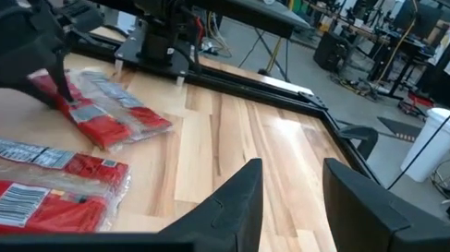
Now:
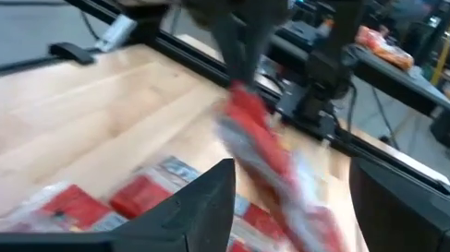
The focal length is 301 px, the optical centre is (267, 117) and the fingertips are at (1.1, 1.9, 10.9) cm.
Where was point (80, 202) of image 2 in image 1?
out of view
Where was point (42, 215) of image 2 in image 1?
out of view
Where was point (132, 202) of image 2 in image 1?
out of view
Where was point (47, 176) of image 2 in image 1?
out of view
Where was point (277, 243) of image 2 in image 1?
[114, 185]
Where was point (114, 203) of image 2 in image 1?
out of view
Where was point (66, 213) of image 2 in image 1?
out of view
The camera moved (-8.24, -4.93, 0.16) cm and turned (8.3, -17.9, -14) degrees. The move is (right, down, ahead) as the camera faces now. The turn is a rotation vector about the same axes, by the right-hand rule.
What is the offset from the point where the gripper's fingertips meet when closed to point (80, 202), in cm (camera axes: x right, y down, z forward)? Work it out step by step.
In image 1: out of view, so can't triangulate
Depth by eye: about 24.6 cm
Right of the camera = (x - centre x) * depth / focal length = (80 - 267) * 24.6 / 301 = -15.3 cm
Down from the camera = (y - centre y) * depth / focal length = (202 - 117) * 24.6 / 301 = 6.9 cm
Offset = (right, down, depth) - fingertips = (-15.3, 6.9, 24.6) - (1.1, 1.9, 10.9) = (-16.4, 5.0, 13.7) cm
Would the fingertips close on that exact spot? no
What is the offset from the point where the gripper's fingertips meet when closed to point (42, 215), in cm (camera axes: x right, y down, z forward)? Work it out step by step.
In image 1: out of view, so can't triangulate
Depth by eye: about 22.7 cm
Right of the camera: about -17.2 cm
Down from the camera: about 7.5 cm
Offset = (right, down, depth) - fingertips = (-17.2, 7.5, 22.7) - (1.1, 1.9, 10.9) = (-18.3, 5.6, 11.8) cm
Would the fingertips close on that exact spot? no
